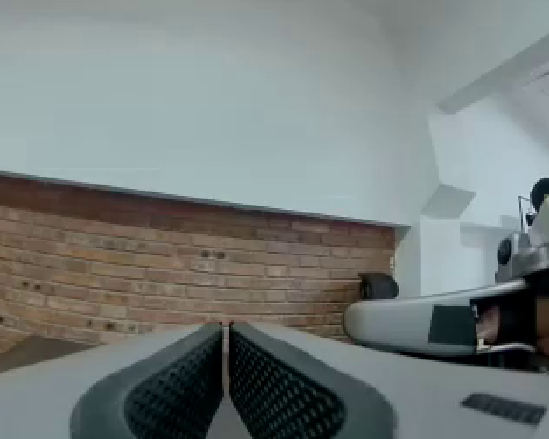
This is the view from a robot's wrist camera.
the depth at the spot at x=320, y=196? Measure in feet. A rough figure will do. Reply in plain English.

Measured from the camera, the spot at x=320, y=196 is 4 ft away.

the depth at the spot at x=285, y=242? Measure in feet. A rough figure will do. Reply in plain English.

Measured from the camera, the spot at x=285, y=242 is 4 ft away.

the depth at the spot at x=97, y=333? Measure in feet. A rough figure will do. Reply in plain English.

Measured from the camera, the spot at x=97, y=333 is 3 ft away.

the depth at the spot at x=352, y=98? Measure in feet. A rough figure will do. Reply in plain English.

Measured from the camera, the spot at x=352, y=98 is 5 ft away.

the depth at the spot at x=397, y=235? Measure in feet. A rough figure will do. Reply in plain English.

Measured from the camera, the spot at x=397, y=235 is 5 ft away.

